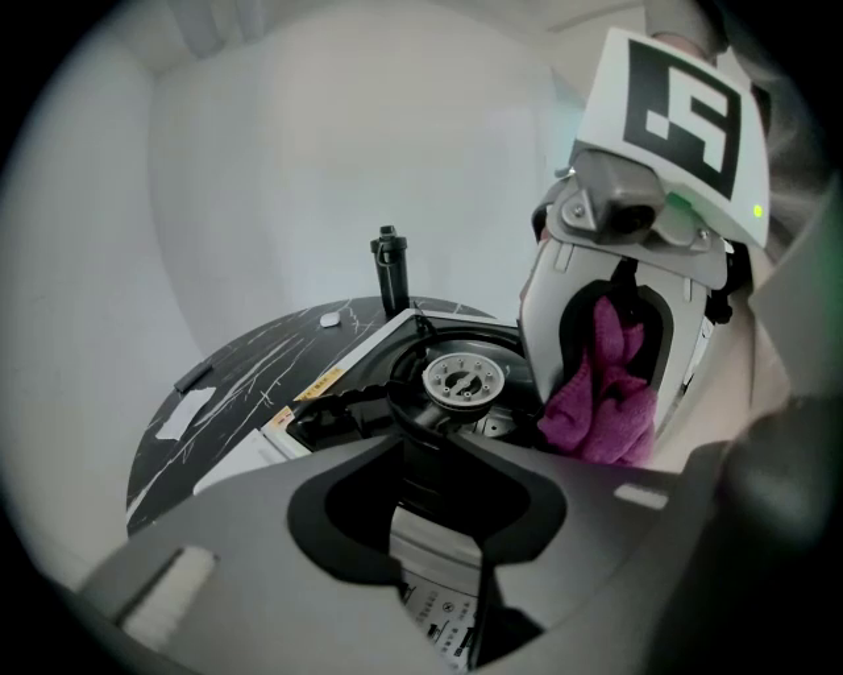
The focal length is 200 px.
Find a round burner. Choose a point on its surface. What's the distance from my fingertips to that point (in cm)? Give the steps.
Where the fingertips would meet: at (434, 427), depth ≈ 11.0 cm
Round burner: at (466, 380), depth ≈ 17.0 cm
Forward = object depth - fingertip depth = 17.0 - 11.0 = 6.0 cm
Right of the fingertips ≈ 3.2 cm
Down from the fingertips ≈ -1.5 cm
Distance = sqrt(forward^2 + right^2 + down^2) = sqrt(6.0^2 + 3.2^2 + (-1.5)^2) = 7.0 cm
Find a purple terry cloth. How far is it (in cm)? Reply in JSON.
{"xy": [598, 421], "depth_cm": 6.7}
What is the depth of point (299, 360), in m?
0.356
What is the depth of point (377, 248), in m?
0.425
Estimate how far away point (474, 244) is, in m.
0.882
